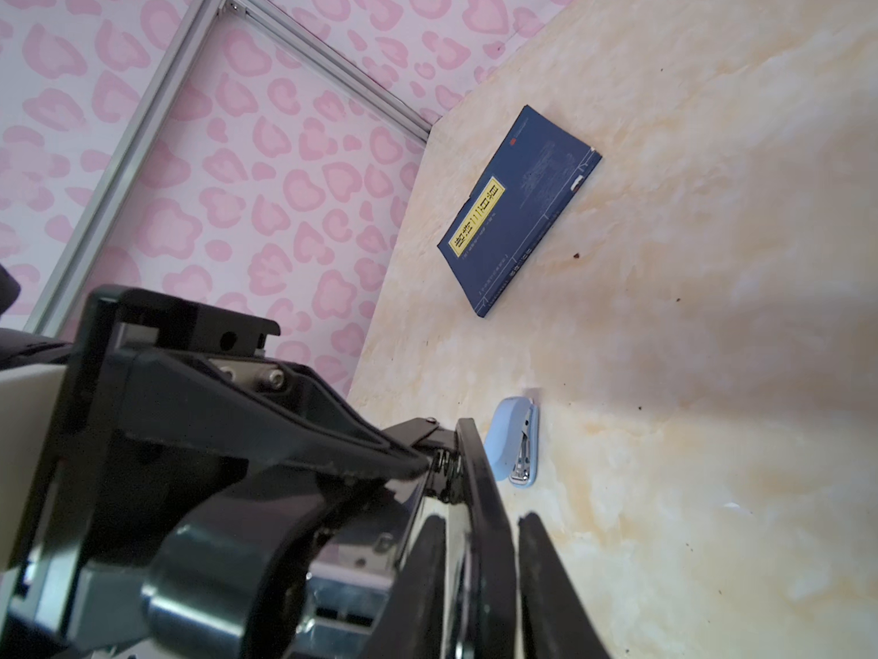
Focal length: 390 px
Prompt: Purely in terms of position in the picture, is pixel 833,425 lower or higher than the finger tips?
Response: higher

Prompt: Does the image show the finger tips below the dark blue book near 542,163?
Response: yes

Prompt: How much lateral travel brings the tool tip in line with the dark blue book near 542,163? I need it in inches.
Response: 2.7 in to the right

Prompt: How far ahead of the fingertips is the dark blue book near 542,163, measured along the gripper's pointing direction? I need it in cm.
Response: around 35.7 cm

